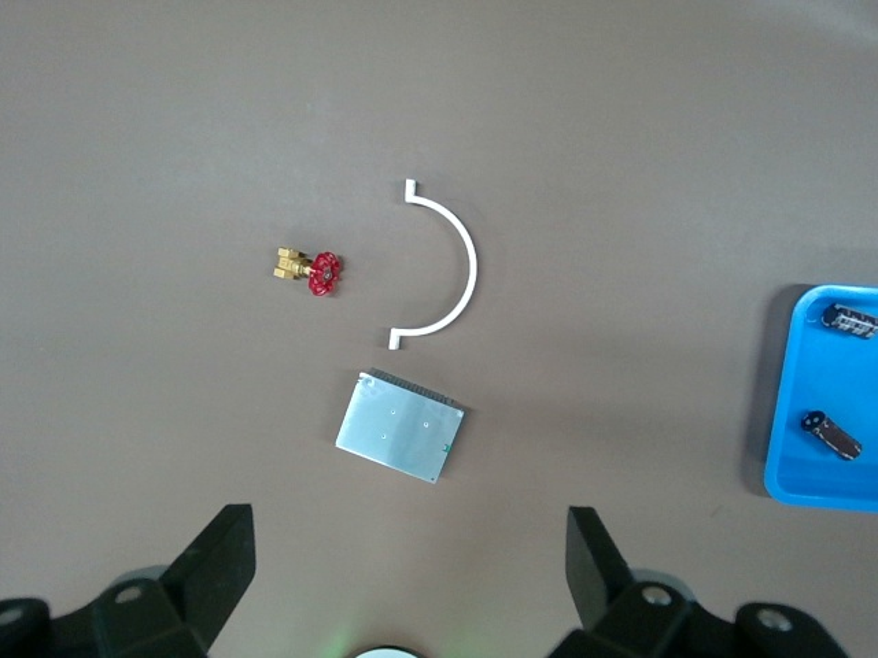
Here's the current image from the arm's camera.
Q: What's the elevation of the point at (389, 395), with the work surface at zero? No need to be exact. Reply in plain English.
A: Relative to the work surface, the height of the point at (389, 395) is 3 cm.
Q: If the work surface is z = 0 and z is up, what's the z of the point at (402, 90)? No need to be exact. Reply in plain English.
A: The point at (402, 90) is 0 cm above the work surface.
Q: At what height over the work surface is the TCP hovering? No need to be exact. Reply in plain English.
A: The tool tip's height over the work surface is 49 cm.
